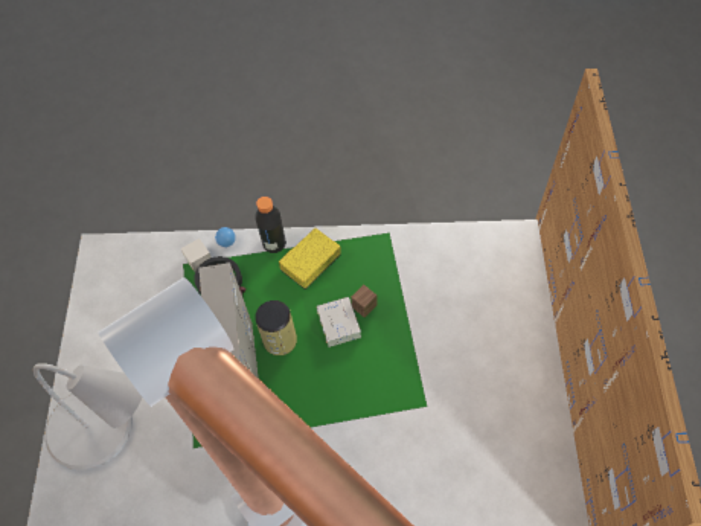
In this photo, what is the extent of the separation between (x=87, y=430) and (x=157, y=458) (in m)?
0.141

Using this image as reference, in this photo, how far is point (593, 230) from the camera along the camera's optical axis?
47.71 inches

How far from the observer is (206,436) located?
2.865ft

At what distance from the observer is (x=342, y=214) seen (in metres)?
2.708

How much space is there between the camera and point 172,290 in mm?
723

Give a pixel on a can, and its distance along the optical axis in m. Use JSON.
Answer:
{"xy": [276, 327], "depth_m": 1.377}

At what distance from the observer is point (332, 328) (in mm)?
1472

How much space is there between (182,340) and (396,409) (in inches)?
30.95

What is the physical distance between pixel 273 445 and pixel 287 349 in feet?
2.567

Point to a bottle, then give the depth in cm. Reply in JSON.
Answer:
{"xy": [270, 226], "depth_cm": 150.4}

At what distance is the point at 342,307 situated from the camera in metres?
1.494

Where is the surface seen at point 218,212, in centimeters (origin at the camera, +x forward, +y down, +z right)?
(273.1, -18.3, -48.0)

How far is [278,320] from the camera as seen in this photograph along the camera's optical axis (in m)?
1.383

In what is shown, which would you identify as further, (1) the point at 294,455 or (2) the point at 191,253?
(2) the point at 191,253

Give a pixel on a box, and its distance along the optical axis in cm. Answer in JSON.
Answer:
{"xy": [339, 322], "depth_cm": 147.8}

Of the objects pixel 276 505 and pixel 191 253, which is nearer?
pixel 276 505

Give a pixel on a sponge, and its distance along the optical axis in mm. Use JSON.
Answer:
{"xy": [310, 258], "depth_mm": 1544}

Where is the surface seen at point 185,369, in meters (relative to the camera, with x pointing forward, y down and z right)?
(0.699, 0.100, -0.154)

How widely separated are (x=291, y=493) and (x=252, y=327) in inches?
33.28

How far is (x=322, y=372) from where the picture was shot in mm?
1459
